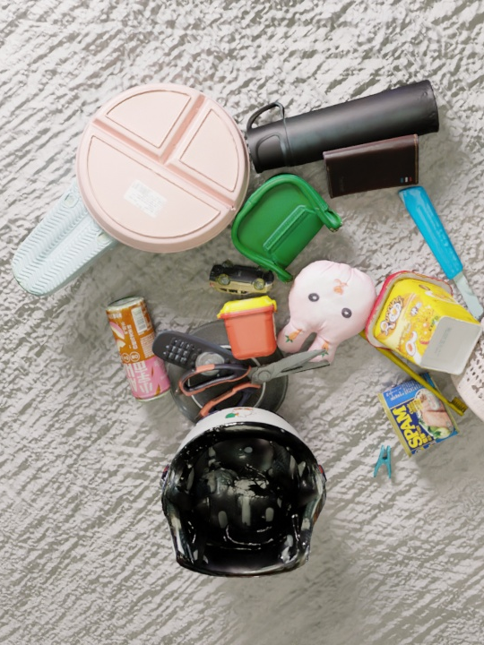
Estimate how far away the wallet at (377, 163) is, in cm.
108.3
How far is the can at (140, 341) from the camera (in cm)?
118.2
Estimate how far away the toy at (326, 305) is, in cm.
115.8
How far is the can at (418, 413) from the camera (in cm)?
119.1
